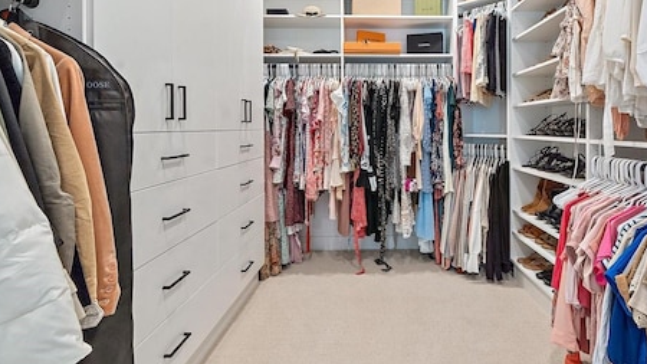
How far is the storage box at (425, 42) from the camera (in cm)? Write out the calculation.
Edge pixels: (406, 43), (443, 42)
Real size ≈ 30.3 cm
Size in the image = √((443 − 406)² + (43 − 42)²) = 37 px
Focal length ≈ 400 px
Depth = focal length × real size ÷ size in the image = 400 × 30.3 ÷ 37 = 327.6 cm
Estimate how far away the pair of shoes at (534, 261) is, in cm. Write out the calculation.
Edge pixels: (516, 259), (552, 264)
Real size ≈ 24.8 cm
Size in the image = √((552 − 516)² + (264 − 259)²) = 36 px
Depth = focal length × real size ÷ size in the image = 400 × 24.8 ÷ 36 = 275.6 cm
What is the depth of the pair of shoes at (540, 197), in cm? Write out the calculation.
Edge pixels: (553, 181), (531, 215)
Real size ≈ 27.2 cm
Size in the image = √((553 − 531)² + (215 − 181)²) = 40 px
Depth = focal length × real size ÷ size in the image = 400 × 27.2 ÷ 40 = 272.0 cm
